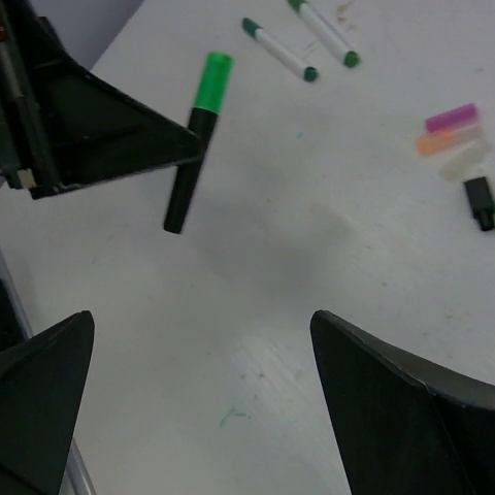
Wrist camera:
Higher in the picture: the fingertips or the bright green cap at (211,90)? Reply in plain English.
The bright green cap at (211,90) is higher in the picture.
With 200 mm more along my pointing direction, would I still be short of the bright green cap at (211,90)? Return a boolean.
False
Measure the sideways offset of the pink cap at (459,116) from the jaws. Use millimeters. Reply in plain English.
The lateral shift required before the jaws line up with the pink cap at (459,116) is 178 mm right.
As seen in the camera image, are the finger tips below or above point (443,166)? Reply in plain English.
In the camera image, the finger tips are below point (443,166).
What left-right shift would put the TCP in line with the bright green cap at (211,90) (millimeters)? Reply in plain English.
Measured sideways from the fingers, the position of the bright green cap at (211,90) is 5 mm right.
